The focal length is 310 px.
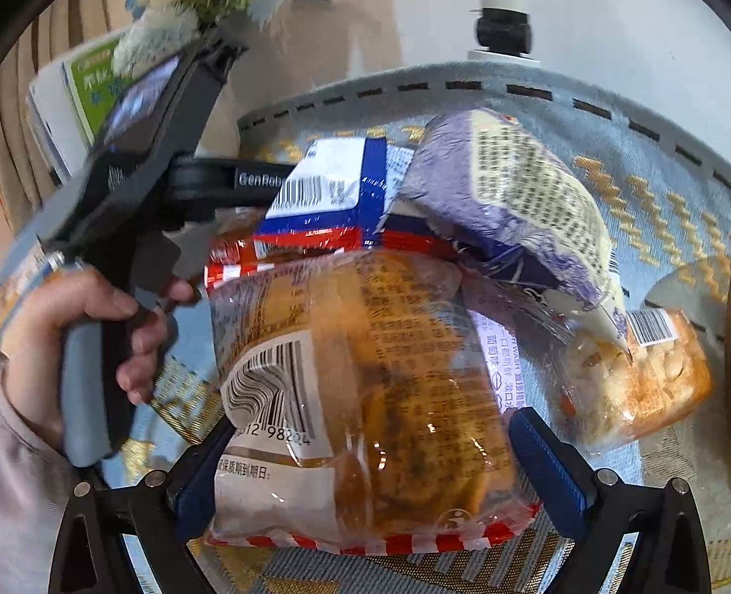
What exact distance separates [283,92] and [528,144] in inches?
11.61

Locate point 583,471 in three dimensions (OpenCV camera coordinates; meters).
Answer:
(0.057, 0.045, 0.056)

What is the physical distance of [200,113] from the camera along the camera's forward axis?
104mm

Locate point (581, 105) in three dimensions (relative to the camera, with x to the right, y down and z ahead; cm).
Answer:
(10.7, -10.0, 10.4)

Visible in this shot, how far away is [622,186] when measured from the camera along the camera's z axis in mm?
121

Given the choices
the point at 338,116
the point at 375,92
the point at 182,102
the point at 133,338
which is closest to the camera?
the point at 182,102

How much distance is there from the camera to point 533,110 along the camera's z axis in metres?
0.119

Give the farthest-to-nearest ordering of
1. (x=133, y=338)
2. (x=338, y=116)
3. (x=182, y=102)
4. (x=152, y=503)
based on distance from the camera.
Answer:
(x=338, y=116)
(x=133, y=338)
(x=182, y=102)
(x=152, y=503)

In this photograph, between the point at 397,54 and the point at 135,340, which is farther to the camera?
the point at 397,54

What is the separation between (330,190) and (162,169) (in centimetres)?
6.8

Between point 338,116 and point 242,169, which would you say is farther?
point 338,116

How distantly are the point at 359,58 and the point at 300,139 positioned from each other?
0.308ft

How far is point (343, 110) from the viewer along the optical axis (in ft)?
0.664

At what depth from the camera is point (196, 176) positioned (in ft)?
0.328

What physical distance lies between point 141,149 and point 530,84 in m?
0.173

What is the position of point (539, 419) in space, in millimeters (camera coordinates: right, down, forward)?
(54, 37, 80)

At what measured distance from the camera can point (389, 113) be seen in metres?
0.180

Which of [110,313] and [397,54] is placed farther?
[397,54]

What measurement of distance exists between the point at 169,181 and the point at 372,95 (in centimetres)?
14.5

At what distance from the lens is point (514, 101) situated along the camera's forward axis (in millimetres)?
121

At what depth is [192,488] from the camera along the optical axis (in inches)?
2.32

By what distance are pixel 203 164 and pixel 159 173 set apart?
0.019 metres

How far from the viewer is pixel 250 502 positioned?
2.64 inches
